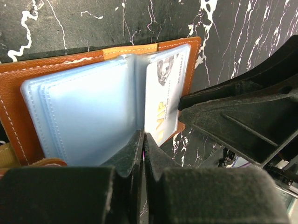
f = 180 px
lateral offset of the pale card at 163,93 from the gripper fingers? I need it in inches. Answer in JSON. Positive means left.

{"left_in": -0.6}

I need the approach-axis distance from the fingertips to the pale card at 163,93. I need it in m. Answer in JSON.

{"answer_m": 0.028}

